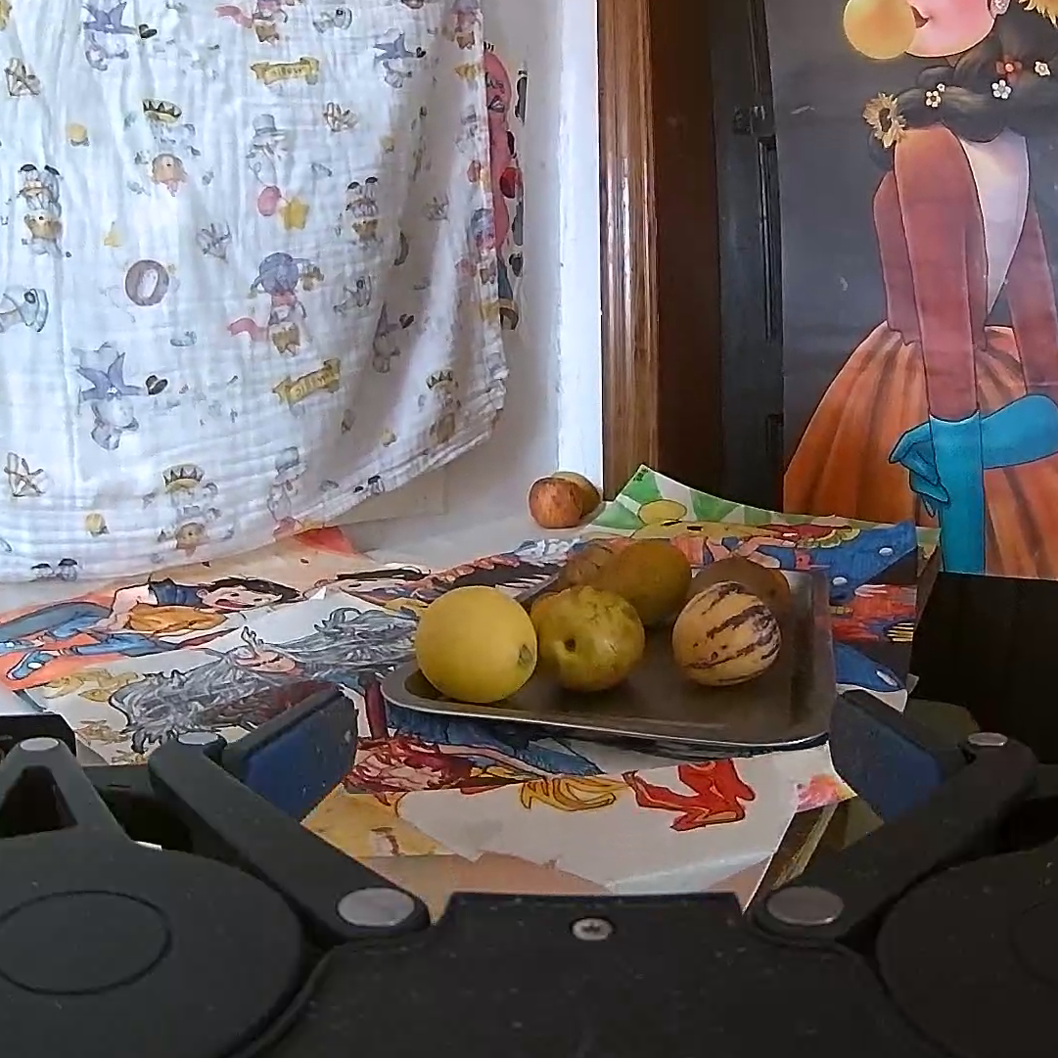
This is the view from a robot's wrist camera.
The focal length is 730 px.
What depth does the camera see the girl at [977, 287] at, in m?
0.849 metres
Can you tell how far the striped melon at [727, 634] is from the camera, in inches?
12.9 inches
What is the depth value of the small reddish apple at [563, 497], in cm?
81.3 centimetres
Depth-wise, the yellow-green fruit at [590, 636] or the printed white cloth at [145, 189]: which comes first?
The yellow-green fruit
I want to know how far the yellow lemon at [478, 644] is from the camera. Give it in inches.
12.4 inches
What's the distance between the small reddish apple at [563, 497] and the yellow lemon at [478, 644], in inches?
19.8 inches
